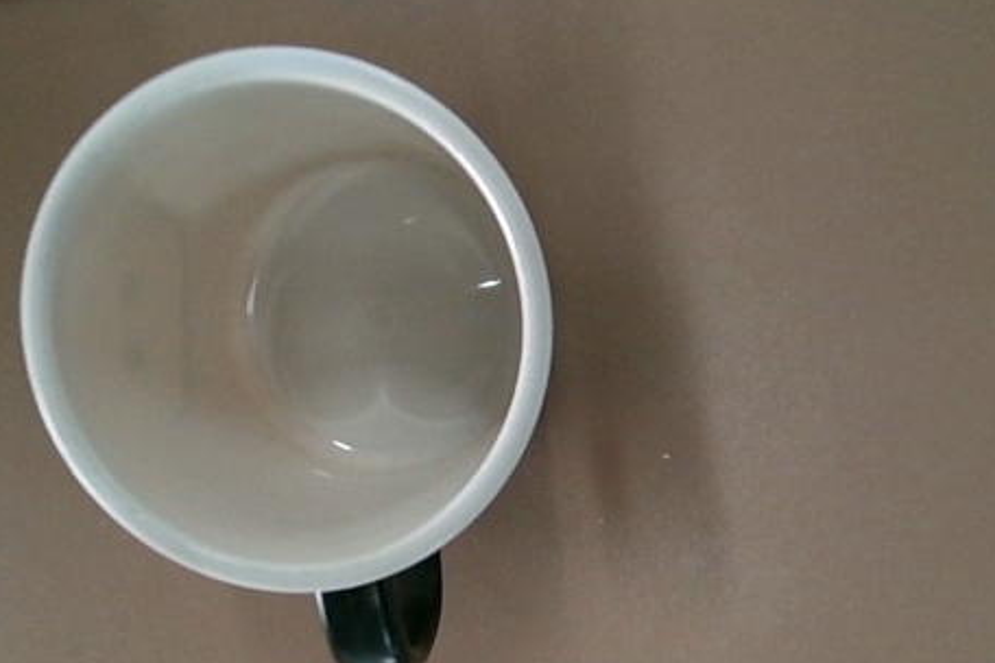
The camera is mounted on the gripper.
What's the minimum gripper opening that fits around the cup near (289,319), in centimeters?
About 9.7 cm, judging by the image.
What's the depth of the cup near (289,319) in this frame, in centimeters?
About 23.4 cm.
